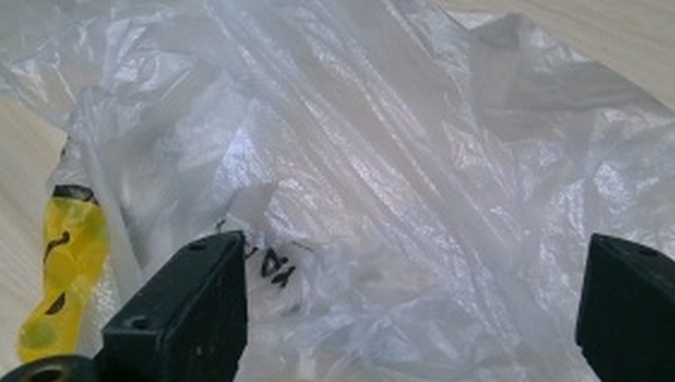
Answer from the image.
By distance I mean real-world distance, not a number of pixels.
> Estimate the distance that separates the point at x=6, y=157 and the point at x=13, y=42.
0.090 m
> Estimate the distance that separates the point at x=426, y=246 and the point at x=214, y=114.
0.097 m
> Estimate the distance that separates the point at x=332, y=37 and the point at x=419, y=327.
0.120 m
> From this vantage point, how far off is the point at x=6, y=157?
0.280 m
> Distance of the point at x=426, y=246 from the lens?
0.189 m
